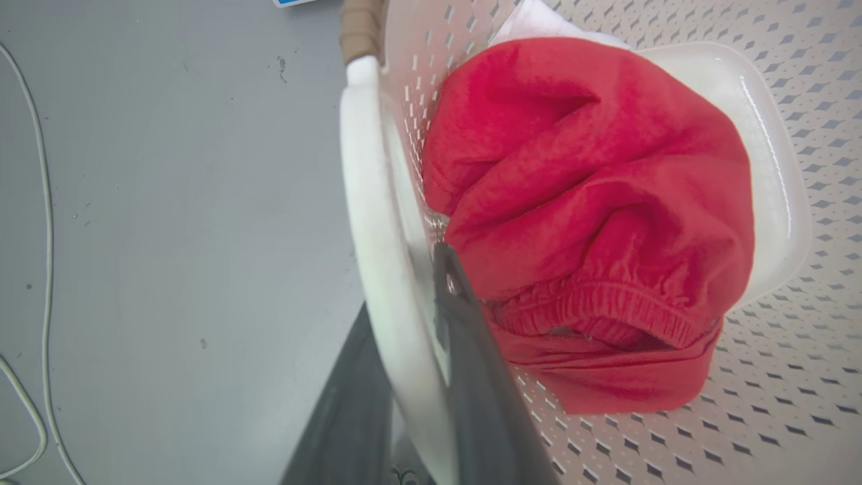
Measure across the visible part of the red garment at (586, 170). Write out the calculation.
Physical size: about 19.4 cm
Opposite edges: (583, 40), (594, 412)
Size in pixels = sqrt((594 - 583)^2 + (412 - 40)^2) = 372 px
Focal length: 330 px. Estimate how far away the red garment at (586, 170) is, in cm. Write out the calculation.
Distance = focal length * physical size / size in pixels = 330 * 19.4 / 372 = 17.2 cm
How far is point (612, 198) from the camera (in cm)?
16.3
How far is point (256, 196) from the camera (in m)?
0.464
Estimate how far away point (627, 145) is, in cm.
16.4
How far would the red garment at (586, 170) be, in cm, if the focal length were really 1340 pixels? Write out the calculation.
Distance = focal length * physical size / size in pixels = 1340 * 19.4 / 372 = 69.9 cm
